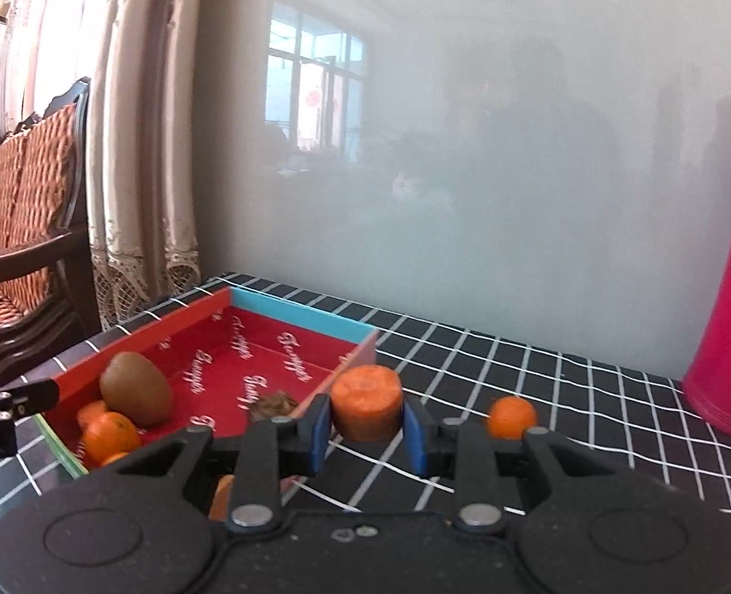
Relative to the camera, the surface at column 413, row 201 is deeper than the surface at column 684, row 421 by 19 cm.
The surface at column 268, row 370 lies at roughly 35 cm from the camera.
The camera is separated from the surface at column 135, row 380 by 24 cm.
